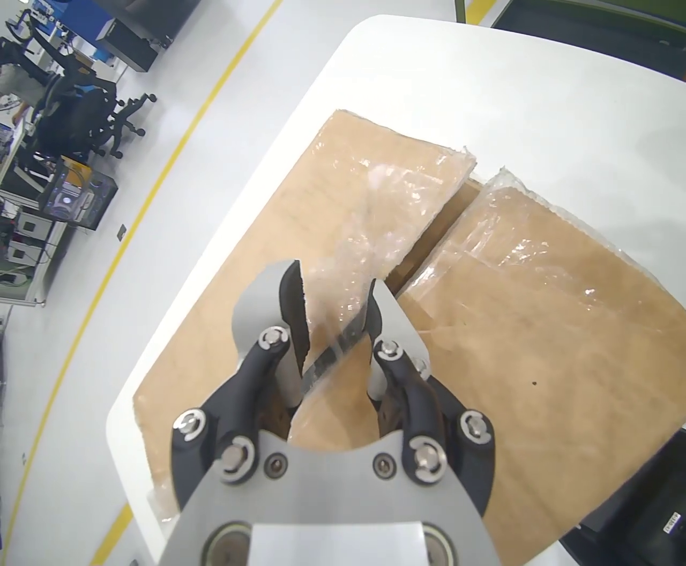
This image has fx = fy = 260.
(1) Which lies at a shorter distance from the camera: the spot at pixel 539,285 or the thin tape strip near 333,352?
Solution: the spot at pixel 539,285
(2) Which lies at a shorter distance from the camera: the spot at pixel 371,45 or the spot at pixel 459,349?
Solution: the spot at pixel 459,349
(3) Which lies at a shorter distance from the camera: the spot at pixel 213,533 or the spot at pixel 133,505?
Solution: the spot at pixel 213,533
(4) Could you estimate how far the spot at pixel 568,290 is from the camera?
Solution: about 10.2 cm
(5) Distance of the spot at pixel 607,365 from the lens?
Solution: about 9.4 cm
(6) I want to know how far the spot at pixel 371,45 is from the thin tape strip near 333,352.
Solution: about 49.2 cm
